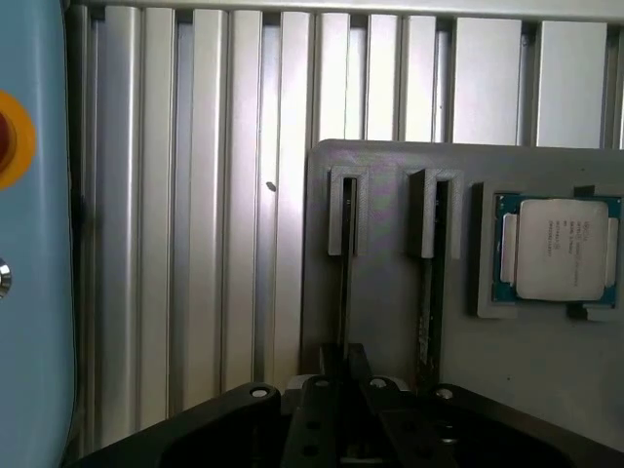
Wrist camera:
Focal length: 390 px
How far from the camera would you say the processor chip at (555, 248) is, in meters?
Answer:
0.158 meters
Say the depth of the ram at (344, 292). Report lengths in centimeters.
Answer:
16.8 centimeters
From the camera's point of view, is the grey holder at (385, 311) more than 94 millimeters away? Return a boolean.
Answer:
True
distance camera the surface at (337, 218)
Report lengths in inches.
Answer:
6.2 inches
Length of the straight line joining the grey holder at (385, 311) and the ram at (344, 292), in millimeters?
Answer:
21 millimeters
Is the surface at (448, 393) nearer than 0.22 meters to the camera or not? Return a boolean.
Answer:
True
